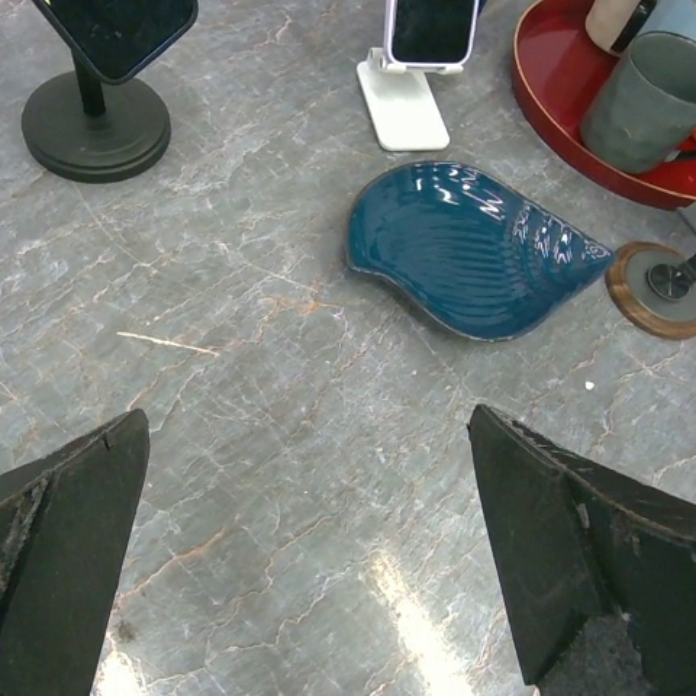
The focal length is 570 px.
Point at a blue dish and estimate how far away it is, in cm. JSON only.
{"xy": [486, 260], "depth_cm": 44.7}
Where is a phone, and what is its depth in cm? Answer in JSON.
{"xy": [428, 32], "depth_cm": 45.5}
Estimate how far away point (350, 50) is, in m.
0.551
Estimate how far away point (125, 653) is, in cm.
30.3
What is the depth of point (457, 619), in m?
0.337
